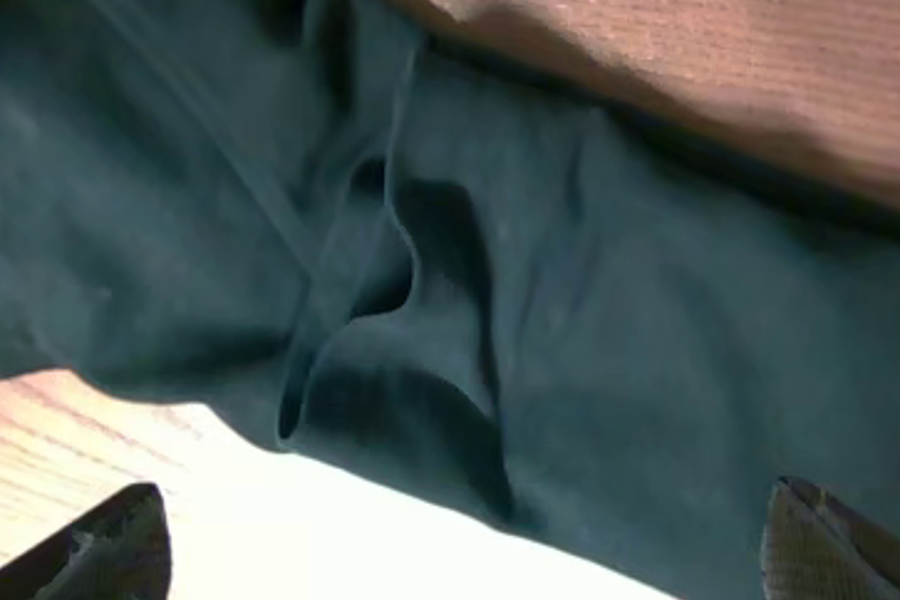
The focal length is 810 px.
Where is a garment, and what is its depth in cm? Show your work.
Pixel: (323, 229)
Endpoints: (312, 455), (468, 48)
Span in the image = √((468 − 312)² + (455 − 48)²) = 436 px
Actual span ≈ 14.1 cm
Distance = focal length × actual span ÷ span in the image = 810 × 14.1 ÷ 436 = 26.2 cm
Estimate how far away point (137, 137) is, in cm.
26.0
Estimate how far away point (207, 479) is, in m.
0.319
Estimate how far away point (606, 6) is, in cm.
25.0
